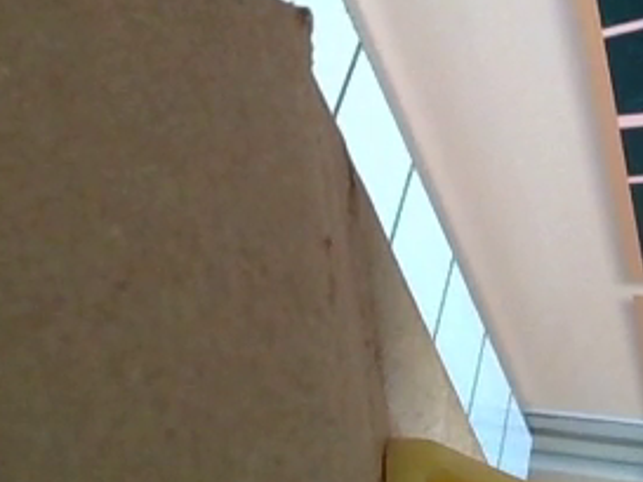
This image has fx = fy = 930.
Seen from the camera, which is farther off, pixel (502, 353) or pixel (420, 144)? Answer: Pixel (502, 353) lies farther out.
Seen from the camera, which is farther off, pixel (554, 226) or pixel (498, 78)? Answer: Pixel (554, 226) lies farther out.
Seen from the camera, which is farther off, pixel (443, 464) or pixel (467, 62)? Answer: Pixel (467, 62) lies farther out.
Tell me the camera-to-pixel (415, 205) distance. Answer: About 21.7 inches from the camera.
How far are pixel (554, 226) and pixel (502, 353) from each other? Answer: It's about 6.4 inches.
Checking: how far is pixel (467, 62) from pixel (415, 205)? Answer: Best guess: 3.6 inches.
